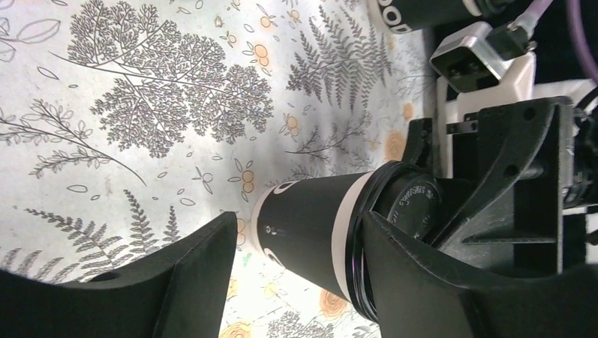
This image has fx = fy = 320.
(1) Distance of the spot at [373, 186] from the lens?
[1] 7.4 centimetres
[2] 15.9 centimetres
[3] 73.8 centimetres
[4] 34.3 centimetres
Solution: [2]
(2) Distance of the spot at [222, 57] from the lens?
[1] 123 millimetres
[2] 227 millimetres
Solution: [2]
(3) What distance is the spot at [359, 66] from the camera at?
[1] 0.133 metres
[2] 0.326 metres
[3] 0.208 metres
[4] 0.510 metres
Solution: [2]
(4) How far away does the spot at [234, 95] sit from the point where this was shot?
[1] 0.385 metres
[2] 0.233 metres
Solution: [2]
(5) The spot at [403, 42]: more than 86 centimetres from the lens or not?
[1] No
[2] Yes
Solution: [1]
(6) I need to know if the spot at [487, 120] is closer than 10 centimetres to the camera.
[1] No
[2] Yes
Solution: [1]
